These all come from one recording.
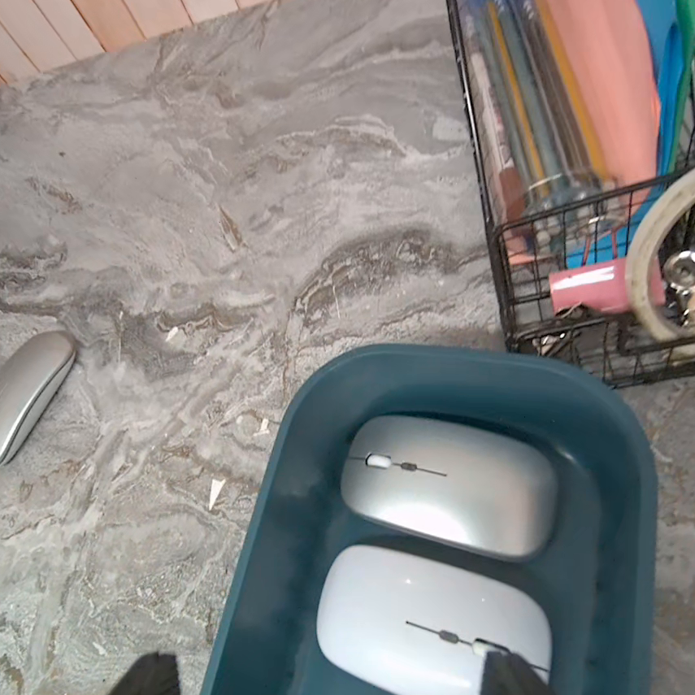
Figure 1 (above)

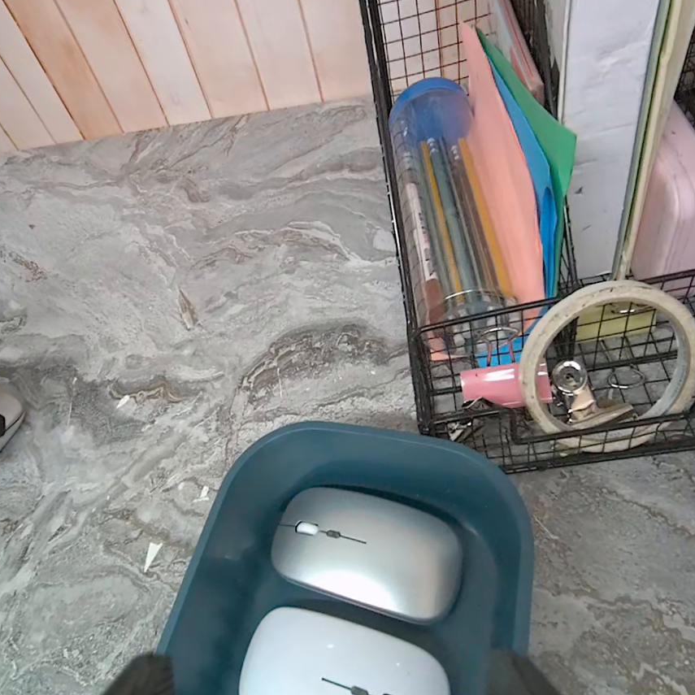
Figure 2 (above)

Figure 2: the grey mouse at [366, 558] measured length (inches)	4.3
